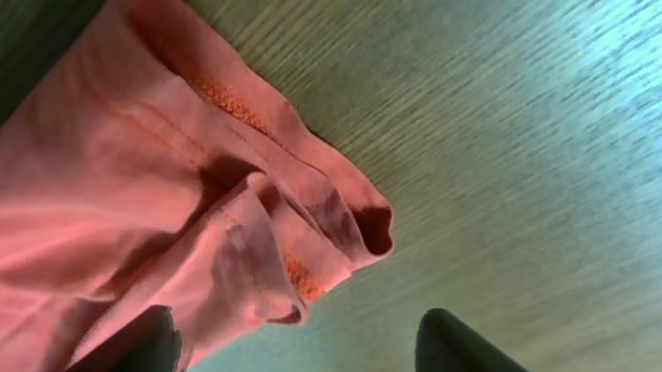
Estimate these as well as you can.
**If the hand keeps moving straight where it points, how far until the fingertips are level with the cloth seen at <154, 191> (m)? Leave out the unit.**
0.067

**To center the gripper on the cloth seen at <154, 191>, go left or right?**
left

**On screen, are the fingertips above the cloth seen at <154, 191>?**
no

